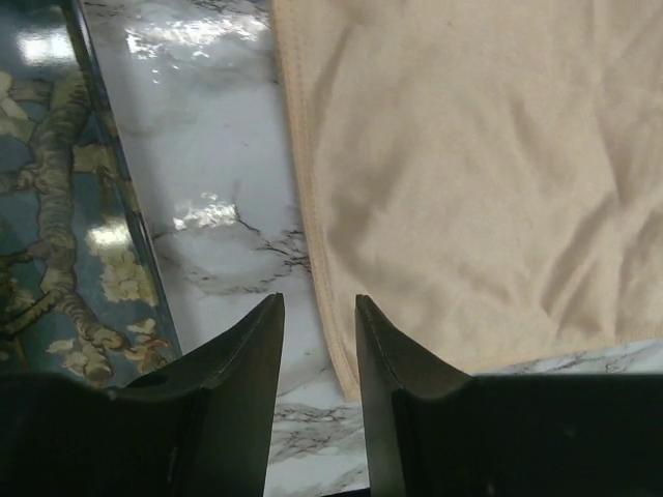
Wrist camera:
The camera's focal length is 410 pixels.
Q: Guess how far the spot at (x=71, y=220) is from the lens. I need it in centimetres.
A: 17.4 cm
Q: what's the real distance the spot at (x=83, y=62) to the spot at (x=71, y=220)
I need it in centimetres.
A: 6.4 cm
Q: Can you see whether the spot at (x=220, y=298) or the spot at (x=83, y=62) is farther from the camera?
A: the spot at (x=220, y=298)
Q: How distant is the spot at (x=455, y=278) from the spot at (x=184, y=25) (centimetres)?
A: 17.1 cm
Q: Need depth of the spot at (x=455, y=278) from the camera. I need it in centimetres.
A: 21.8 cm
Q: What depth would a depth sensor at the camera report for the spot at (x=42, y=284) (centimetres)?
A: 18.3 cm
